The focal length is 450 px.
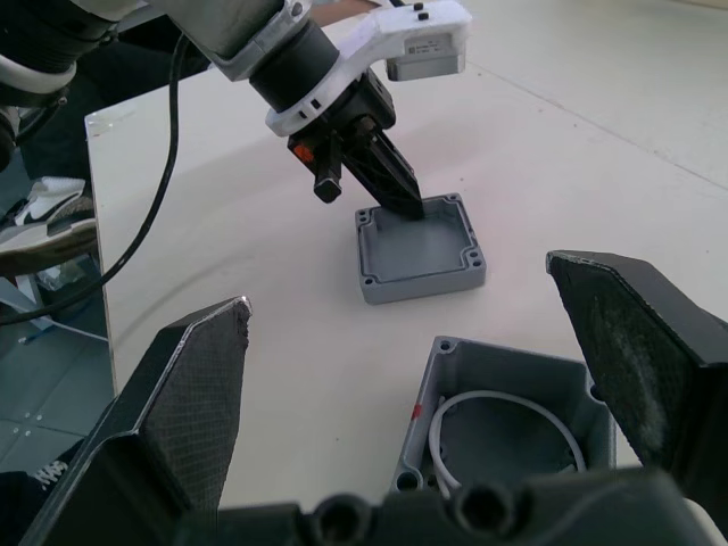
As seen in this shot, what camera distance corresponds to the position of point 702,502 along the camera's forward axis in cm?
6.2

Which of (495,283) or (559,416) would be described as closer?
(559,416)

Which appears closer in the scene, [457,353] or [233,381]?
[233,381]

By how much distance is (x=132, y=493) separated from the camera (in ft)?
0.20

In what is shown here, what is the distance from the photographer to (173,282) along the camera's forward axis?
28.7cm

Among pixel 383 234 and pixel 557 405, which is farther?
pixel 383 234

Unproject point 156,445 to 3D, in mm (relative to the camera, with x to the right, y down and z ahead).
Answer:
(-29, 25, 62)

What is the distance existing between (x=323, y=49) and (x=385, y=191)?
9.0 centimetres

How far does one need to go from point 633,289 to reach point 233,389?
7.5 centimetres

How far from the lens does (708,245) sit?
260mm

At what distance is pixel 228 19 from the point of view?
0.677 feet

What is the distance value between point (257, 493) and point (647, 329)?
6.73 inches

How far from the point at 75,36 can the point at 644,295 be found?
273 millimetres

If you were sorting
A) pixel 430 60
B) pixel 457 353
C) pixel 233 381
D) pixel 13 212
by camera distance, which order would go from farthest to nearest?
pixel 13 212
pixel 430 60
pixel 457 353
pixel 233 381

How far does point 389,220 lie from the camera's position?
0.968 feet

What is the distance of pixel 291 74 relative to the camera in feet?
0.75

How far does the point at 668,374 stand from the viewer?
0.06m

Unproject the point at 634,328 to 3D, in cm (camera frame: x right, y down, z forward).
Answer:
(4.3, 0.9, 7.1)

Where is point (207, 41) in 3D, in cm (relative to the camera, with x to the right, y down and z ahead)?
(-7.6, -11.0, 21.2)

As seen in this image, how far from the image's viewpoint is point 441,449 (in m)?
0.18

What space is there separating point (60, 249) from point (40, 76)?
0.88 m

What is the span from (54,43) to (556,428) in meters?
0.30

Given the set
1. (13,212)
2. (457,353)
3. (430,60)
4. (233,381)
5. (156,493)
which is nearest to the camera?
(156,493)
